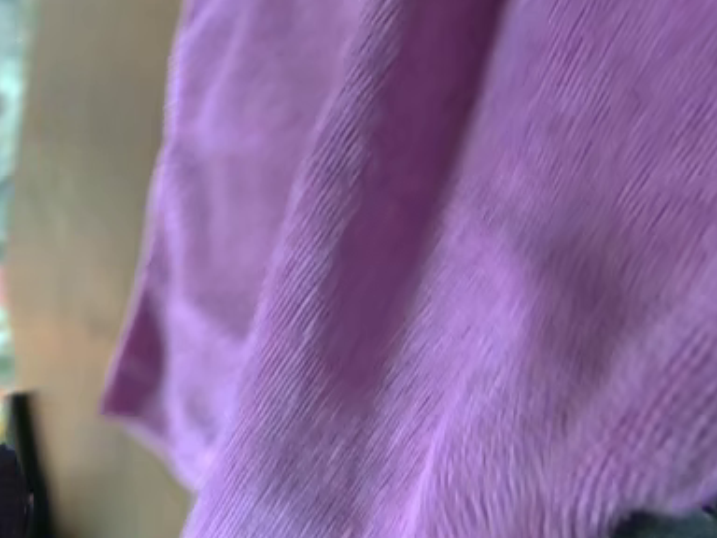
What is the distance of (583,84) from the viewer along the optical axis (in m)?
0.109

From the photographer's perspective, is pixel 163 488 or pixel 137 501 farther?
pixel 137 501

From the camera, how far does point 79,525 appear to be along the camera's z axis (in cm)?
37.4

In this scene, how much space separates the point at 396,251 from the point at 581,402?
0.051 metres

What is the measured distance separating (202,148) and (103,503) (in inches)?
8.61

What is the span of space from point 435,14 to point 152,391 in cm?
20.1

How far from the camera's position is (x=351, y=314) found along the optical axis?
136 millimetres

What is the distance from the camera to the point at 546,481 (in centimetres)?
10.2

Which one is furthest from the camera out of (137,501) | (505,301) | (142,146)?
(142,146)

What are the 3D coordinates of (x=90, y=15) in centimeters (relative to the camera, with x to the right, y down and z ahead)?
(-20.3, -19.1, 44.0)

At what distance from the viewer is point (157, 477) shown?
10.58 inches

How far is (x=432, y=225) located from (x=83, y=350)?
337 millimetres

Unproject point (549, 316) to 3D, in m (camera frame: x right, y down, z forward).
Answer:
(0.033, 0.008, 0.108)

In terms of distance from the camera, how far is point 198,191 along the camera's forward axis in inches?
9.56

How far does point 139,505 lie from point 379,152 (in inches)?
9.29

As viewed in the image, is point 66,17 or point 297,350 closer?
point 297,350

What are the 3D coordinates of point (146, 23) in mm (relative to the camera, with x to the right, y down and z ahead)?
(-116, -135, 323)

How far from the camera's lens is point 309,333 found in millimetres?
137

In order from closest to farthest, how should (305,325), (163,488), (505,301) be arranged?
(505,301) → (305,325) → (163,488)

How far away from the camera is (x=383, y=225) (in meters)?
0.135

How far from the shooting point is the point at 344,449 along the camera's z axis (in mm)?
135

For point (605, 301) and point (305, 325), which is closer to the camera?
point (605, 301)

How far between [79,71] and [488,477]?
1.537 feet
